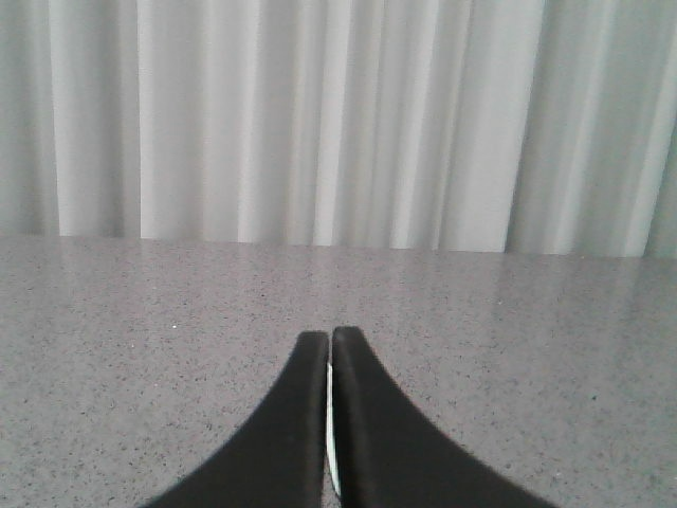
Query: i need the depth for the spot at pixel x=239, y=460
Measure in millimetres. No need to be exact. Just the number.
Result: 69
Query: So is the spot at pixel x=622, y=165 further from the camera than 600 mm, would you say?
Result: Yep.
Query: Given 590 mm, is the spot at pixel x=71, y=376 nearer the camera than that?
Result: Yep.
Query: How far away does the spot at pixel x=427, y=134 sit from the point where this was shot, in millimetres? No need to be exact. Just the number.
Result: 785
Query: what is distance of the spot at pixel x=237, y=487 to the camera
Measure in millimetres. No need to be exact. Just the number.
Result: 62
Query: How far does the camera sit from the spot at pixel x=525, y=74, in millimetres? No need to be exact. Just the number.
Result: 759
Query: How far from the camera would you say the spot at pixel x=316, y=400 is, in millimetres? No need to be exact. Just the number.
Result: 86
